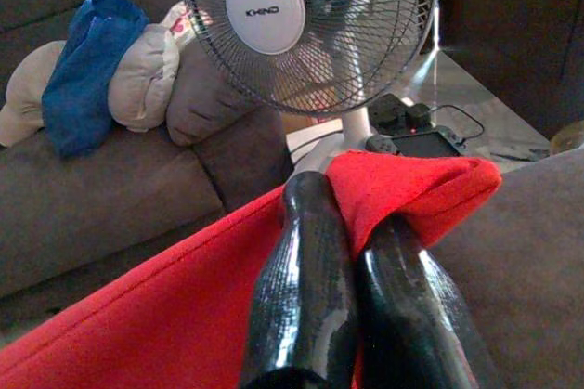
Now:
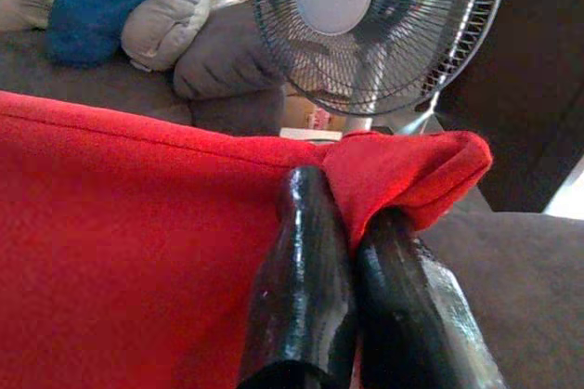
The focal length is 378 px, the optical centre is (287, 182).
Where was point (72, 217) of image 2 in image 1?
out of view
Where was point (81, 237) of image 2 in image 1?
out of view
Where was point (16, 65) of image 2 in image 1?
[34, 172]
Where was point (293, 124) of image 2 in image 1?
[298, 126]
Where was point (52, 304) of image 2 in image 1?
out of view
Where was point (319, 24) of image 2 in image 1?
[267, 46]
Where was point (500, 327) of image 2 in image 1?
[549, 309]
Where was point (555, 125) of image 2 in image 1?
[574, 18]
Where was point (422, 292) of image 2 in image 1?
on the gripper
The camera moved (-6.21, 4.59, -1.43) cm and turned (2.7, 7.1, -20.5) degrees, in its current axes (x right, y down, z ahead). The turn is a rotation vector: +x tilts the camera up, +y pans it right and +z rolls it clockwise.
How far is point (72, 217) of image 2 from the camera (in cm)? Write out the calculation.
Match in image 1: out of view, so can't triangulate
Depth ≈ 10.3 cm
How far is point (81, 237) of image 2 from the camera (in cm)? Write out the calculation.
Match in image 1: out of view, so can't triangulate
Depth ≈ 10.3 cm
